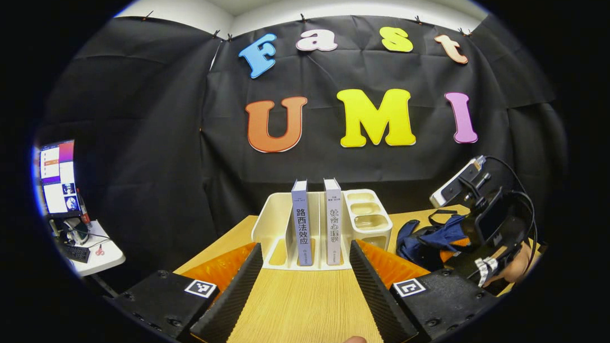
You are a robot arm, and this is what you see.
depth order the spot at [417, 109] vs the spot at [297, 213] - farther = the spot at [417, 109]
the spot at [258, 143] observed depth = 79 cm
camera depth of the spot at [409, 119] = 66 cm
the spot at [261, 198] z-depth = 81 cm
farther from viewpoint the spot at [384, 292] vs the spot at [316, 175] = the spot at [316, 175]
